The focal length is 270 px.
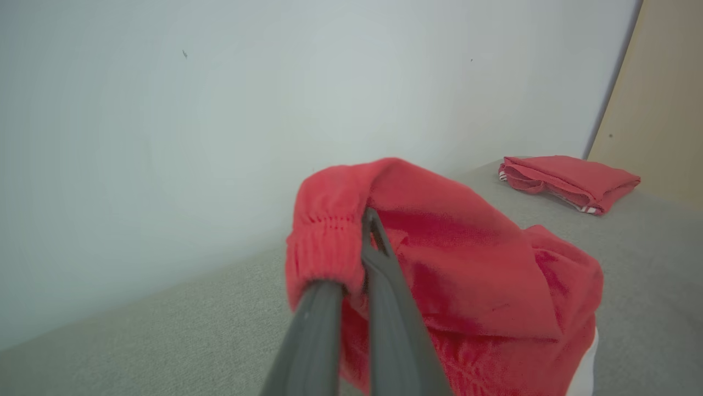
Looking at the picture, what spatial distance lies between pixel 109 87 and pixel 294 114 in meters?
0.25

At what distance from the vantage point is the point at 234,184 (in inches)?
18.05

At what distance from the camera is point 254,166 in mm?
464

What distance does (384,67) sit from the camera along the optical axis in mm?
525

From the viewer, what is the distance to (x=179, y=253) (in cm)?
45.1

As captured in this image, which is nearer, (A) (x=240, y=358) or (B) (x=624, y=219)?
(A) (x=240, y=358)

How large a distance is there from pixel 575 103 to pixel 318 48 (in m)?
1.03

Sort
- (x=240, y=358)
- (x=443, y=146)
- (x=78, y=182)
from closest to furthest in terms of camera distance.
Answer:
(x=240, y=358)
(x=78, y=182)
(x=443, y=146)

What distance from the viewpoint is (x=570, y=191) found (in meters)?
0.40

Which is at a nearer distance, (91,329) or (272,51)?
(91,329)

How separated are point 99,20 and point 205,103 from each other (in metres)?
0.14

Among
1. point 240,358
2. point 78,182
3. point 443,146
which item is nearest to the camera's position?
point 240,358

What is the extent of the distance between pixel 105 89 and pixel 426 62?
56.4cm

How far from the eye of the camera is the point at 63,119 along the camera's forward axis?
315 millimetres

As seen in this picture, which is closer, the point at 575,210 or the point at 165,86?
the point at 165,86

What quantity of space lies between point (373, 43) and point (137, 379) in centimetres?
58.2

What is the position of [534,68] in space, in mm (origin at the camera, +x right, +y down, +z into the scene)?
(550, -428, 781)

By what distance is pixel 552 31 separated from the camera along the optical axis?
0.76 metres

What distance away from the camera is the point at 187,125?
0.39 metres

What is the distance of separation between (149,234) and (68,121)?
0.601ft

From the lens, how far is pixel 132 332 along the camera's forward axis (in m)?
0.27

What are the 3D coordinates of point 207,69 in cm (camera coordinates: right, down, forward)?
(-20.7, -20.3, 37.6)

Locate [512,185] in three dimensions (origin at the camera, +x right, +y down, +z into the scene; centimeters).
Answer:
(28.7, -4.6, 47.3)
